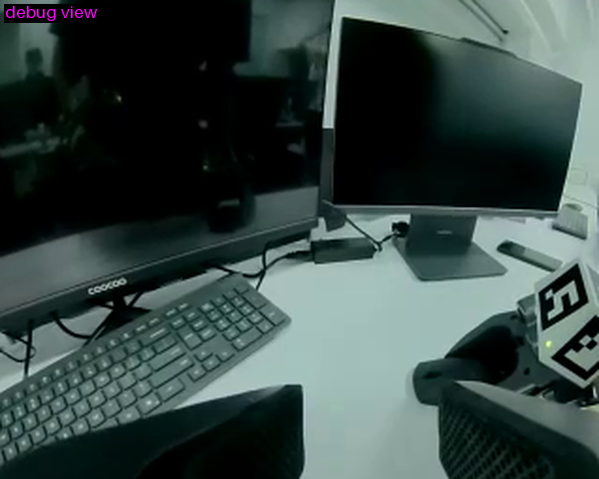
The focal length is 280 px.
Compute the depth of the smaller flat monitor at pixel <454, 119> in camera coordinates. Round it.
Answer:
43 centimeters
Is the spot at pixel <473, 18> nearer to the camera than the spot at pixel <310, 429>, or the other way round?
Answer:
the spot at pixel <310, 429>
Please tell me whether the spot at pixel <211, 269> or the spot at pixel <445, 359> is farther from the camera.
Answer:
the spot at pixel <211, 269>
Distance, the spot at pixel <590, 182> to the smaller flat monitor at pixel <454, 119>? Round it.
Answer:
259 centimeters
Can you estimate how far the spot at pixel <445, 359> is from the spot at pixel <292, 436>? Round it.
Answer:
28 centimeters
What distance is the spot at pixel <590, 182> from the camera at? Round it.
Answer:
166 centimeters
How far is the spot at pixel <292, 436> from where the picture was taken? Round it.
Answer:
9 centimeters
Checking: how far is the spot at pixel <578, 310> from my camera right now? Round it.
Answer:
15 centimeters
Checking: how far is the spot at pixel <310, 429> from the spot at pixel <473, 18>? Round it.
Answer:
191 centimeters
